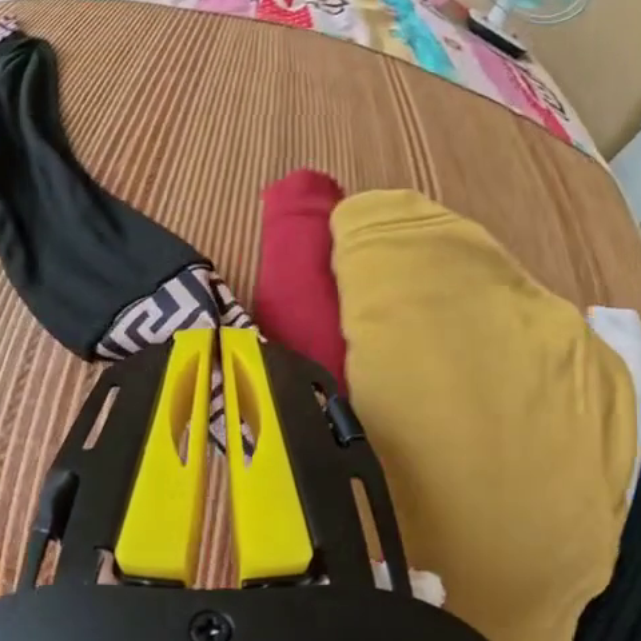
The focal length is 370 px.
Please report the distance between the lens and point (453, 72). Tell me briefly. Estimated at 67.1 cm.
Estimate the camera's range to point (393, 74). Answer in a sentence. The camera is 56.3 cm from point (393, 74).
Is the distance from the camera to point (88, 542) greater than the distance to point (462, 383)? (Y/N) N
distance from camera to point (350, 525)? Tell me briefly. About 6.7 cm from the camera.
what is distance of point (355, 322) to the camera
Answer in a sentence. It's 20.9 cm away.
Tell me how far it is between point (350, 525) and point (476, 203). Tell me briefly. Roughly 48.9 cm.
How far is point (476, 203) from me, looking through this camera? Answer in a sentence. It's about 47.1 cm away.
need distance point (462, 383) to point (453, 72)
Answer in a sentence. I get 74.6 cm.
